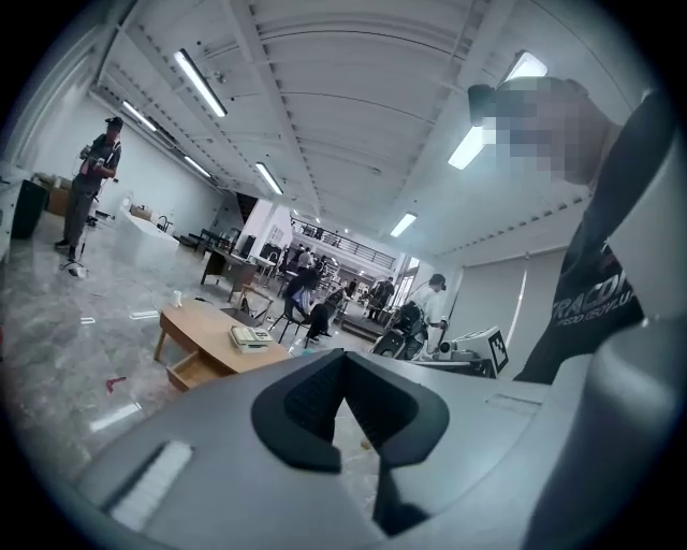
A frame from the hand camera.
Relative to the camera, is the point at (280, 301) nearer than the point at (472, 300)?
No.
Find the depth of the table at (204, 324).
2.9 ft.
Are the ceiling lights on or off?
On
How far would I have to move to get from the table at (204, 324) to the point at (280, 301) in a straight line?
10.5 ft.
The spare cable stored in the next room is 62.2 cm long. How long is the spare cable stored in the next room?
62.2 cm
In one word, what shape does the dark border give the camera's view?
Round
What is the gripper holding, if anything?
Nothing
